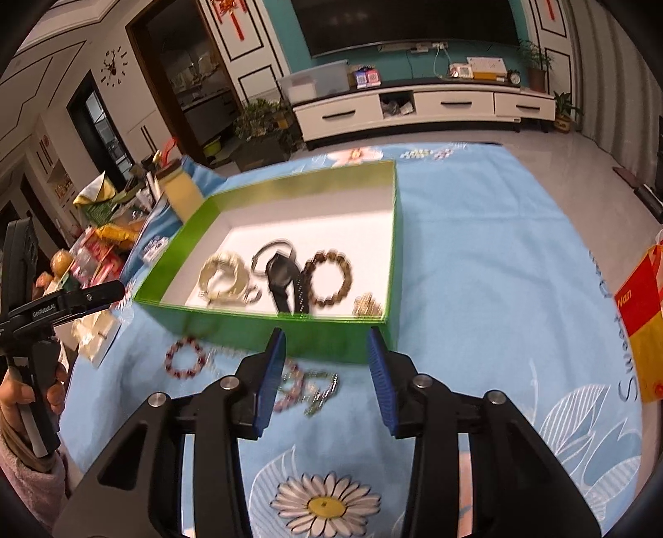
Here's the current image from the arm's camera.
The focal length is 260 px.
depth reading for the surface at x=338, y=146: 171.1 centimetres
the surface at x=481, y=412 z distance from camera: 6.2 centimetres
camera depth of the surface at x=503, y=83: 111.9 centimetres
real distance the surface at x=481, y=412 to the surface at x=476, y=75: 218.0 centimetres
